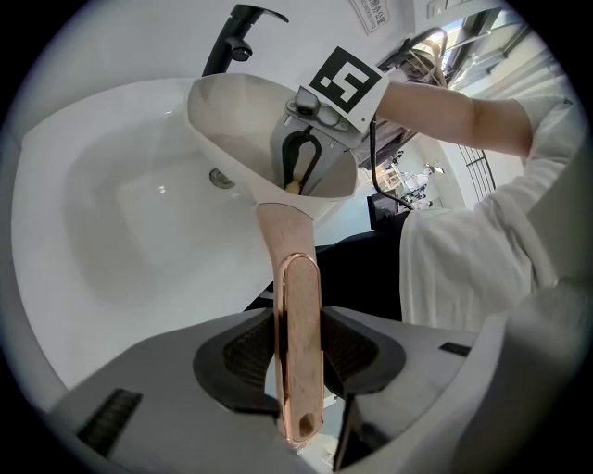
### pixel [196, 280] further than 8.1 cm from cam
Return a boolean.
True

